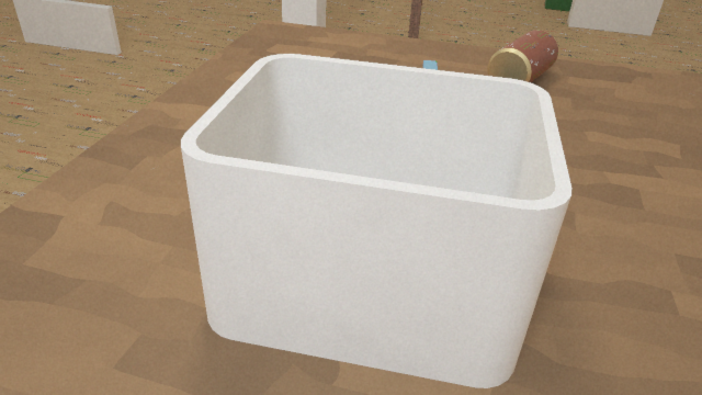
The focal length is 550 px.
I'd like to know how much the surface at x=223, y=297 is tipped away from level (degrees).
90°.
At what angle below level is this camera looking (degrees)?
35°.
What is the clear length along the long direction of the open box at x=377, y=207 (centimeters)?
22.0 centimeters.
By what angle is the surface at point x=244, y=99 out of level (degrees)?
90°.
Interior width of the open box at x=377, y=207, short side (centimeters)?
17.1 centimeters.
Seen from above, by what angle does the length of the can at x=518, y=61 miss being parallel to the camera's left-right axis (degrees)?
53°.
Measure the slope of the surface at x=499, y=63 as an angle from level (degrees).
90°.
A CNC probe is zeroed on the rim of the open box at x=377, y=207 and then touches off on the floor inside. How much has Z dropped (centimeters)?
14.5 centimeters.
